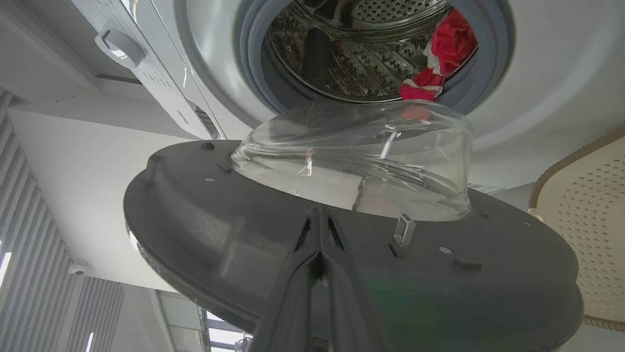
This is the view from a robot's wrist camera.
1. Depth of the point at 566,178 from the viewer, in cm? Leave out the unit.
35.8
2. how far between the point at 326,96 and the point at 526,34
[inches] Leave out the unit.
12.4
